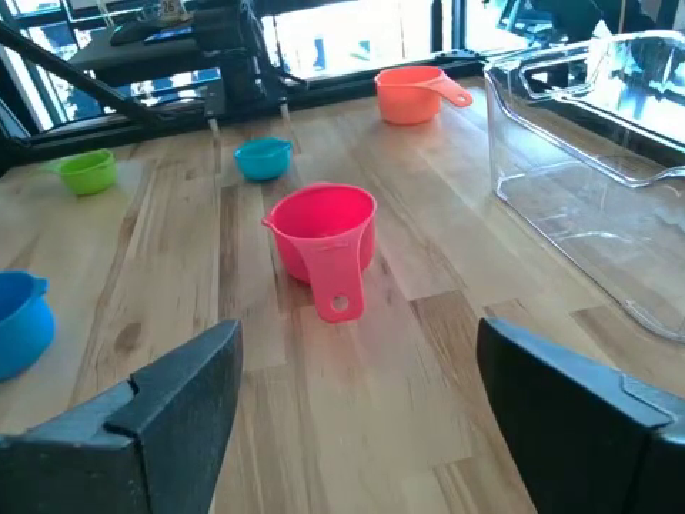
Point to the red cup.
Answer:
(323, 227)

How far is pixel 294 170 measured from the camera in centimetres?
52.4

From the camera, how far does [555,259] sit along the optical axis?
341 millimetres

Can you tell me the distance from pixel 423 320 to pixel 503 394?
8.32 inches

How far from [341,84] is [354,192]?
42.2cm

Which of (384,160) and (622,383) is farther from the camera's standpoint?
(384,160)

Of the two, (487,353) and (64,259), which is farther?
(64,259)

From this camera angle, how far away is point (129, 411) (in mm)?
61

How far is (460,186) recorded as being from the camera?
44.6 centimetres

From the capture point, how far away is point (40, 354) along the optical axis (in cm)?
31.6

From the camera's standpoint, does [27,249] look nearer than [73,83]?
Yes

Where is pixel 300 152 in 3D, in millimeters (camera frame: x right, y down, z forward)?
(-52, -128, 565)

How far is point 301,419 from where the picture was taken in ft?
0.83

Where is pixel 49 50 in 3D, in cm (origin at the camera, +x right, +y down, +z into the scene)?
(-39.3, -27.6, 59.5)

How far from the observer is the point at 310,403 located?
26.2 cm

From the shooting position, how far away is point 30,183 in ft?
1.96

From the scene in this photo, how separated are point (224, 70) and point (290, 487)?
59.9cm
